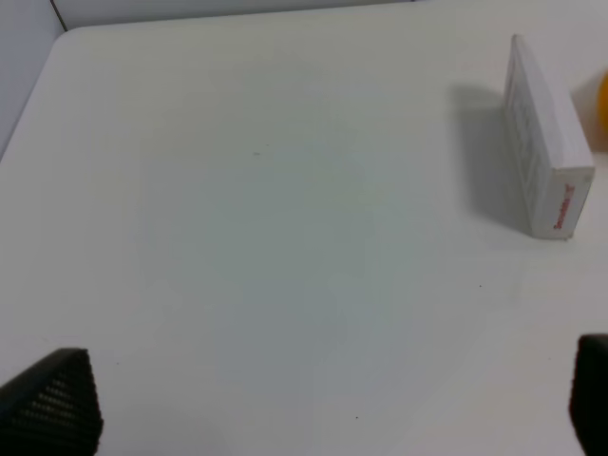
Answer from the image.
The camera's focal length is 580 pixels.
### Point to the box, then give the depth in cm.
(541,138), 38.8 centimeters

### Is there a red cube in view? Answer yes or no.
no

